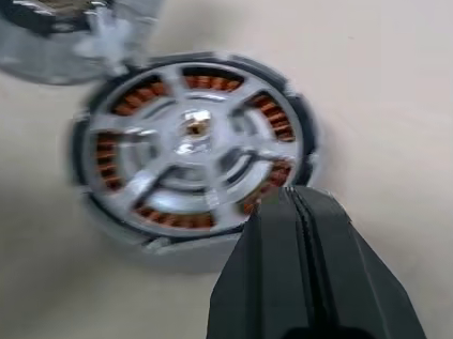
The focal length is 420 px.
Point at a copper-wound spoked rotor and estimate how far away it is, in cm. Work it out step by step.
Position in the image: (183, 142)
Edges: (74, 164), (314, 129)
Apparent size = √((314 - 74)² + (164 - 129)²) = 243 px
Real size ≈ 8.7 cm
Depth = focal length × real size / apparent size = 420 × 8.7 / 243 = 15.0 cm
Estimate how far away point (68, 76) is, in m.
0.155
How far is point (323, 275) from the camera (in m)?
0.066
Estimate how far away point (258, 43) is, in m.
0.214
